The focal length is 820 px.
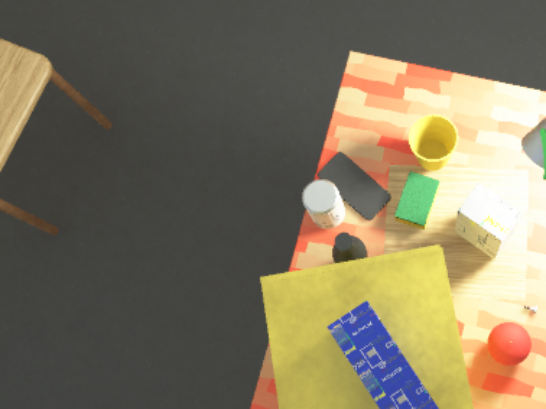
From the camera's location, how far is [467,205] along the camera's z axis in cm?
135.6

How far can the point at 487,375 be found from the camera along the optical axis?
1438mm

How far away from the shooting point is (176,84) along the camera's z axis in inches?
107.65

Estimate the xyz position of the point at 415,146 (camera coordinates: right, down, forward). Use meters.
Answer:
(0.269, -0.109, 1.523)

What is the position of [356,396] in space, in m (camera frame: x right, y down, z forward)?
(0.127, 0.295, 1.236)

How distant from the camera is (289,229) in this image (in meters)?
2.540

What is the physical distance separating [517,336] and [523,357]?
4.1 cm

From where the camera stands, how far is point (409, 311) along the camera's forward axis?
4.109ft

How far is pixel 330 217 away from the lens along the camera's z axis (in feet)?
4.859

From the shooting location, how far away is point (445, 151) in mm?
1554

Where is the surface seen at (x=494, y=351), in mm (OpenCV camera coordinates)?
(389, 259, 1391)

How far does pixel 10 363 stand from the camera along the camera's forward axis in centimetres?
259.8

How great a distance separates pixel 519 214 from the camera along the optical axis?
1335mm

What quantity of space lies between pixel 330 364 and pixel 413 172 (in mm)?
444
